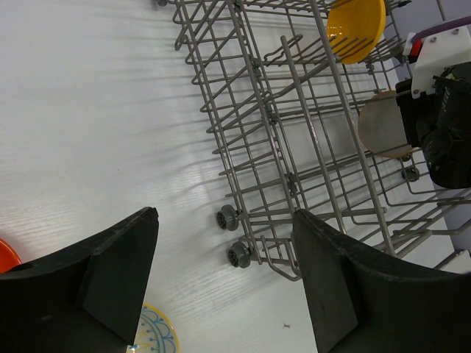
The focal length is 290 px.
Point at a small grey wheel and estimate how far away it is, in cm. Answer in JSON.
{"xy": [239, 253], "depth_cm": 37.0}
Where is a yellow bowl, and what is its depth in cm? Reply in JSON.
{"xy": [360, 18], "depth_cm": 46.9}
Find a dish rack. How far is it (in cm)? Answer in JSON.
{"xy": [283, 103], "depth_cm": 48.9}
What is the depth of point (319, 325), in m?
0.10
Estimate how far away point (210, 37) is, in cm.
43.1
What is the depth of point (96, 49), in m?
0.36
